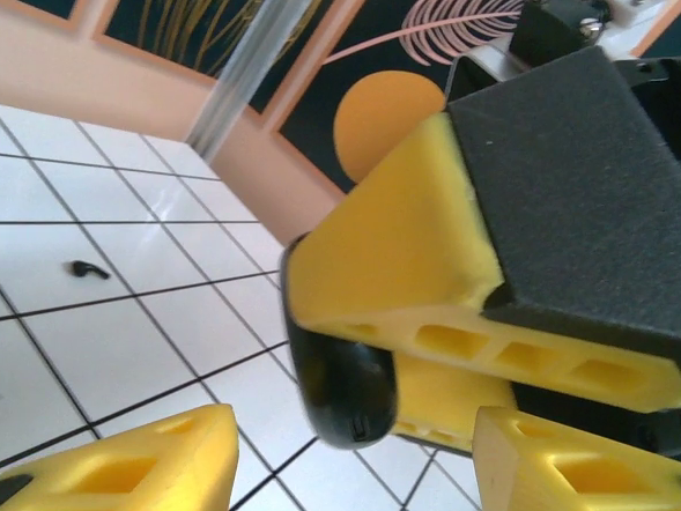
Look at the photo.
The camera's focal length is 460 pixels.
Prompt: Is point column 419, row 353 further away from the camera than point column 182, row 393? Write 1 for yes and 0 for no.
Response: 0

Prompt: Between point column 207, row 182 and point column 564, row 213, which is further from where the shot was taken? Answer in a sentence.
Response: Of point column 564, row 213 and point column 207, row 182, the more distant from the viewpoint is point column 207, row 182.

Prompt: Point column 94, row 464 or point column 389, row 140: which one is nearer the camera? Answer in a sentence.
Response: Out of point column 94, row 464 and point column 389, row 140, closest to the camera is point column 94, row 464.

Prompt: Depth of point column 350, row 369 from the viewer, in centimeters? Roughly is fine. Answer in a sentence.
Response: From the lens, point column 350, row 369 is about 10 cm away.

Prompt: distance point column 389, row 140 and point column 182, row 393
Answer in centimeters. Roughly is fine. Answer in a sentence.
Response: Point column 182, row 393 lies at a distance from point column 389, row 140 of about 46 cm.

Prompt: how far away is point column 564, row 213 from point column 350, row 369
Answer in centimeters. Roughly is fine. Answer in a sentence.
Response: As the crow flies, point column 350, row 369 to point column 564, row 213 is 6 cm.

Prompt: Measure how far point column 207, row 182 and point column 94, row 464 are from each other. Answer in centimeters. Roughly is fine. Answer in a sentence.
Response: Point column 207, row 182 and point column 94, row 464 sit about 66 cm from each other.

